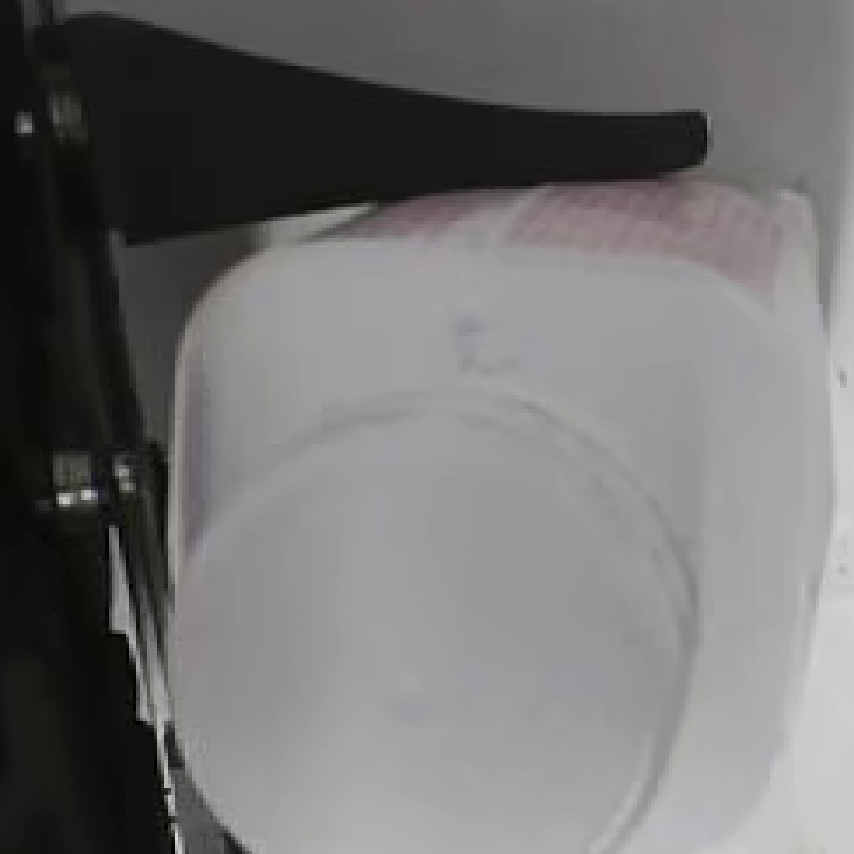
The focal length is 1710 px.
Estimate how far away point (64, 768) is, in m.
0.19
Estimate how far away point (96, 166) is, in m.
0.18
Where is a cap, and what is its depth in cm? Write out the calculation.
Pixel: (439, 649)
Edges: (173, 659), (687, 659)
Size in pixels = 687 − 173 = 514 px
Actual size ≈ 3.8 cm
Depth = focal length × actual size / size in pixels = 1710 × 3.8 / 514 = 12.6 cm
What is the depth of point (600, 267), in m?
0.14
